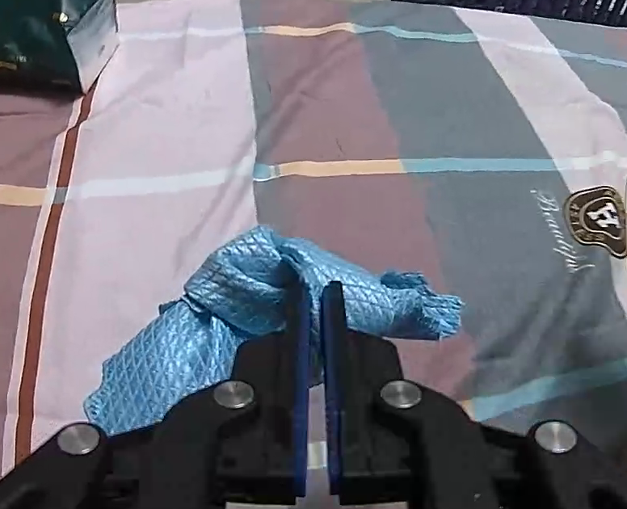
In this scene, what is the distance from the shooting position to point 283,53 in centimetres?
45.7

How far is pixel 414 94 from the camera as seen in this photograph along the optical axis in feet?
1.462

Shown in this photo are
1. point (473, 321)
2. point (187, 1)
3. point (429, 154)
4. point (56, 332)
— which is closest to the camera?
point (56, 332)

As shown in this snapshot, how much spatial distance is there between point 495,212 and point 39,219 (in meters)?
0.341

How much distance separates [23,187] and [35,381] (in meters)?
0.152

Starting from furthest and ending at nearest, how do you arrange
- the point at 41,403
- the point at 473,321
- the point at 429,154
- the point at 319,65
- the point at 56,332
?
1. the point at 319,65
2. the point at 429,154
3. the point at 473,321
4. the point at 56,332
5. the point at 41,403

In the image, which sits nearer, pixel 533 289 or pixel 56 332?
pixel 56 332

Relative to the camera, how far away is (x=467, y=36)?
53.2cm

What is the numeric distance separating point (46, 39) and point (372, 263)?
0.320 meters

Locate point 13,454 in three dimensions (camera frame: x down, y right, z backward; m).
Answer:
(0.117, -0.162, -0.222)

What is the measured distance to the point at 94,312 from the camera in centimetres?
28.1

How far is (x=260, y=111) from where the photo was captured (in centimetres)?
40.0

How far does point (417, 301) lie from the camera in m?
0.149

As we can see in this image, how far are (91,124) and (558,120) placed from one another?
449mm

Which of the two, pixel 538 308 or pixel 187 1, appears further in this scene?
pixel 187 1

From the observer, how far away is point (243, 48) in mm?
454

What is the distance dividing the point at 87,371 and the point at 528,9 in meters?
1.851

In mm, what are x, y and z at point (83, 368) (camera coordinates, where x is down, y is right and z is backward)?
(70, -130, -260)

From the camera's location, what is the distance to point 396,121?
41.9 cm

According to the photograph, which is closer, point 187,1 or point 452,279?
point 452,279

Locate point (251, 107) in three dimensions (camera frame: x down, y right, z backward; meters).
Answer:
(-0.124, -0.053, -0.404)

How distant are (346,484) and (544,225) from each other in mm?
358

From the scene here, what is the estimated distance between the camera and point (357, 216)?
0.351 meters
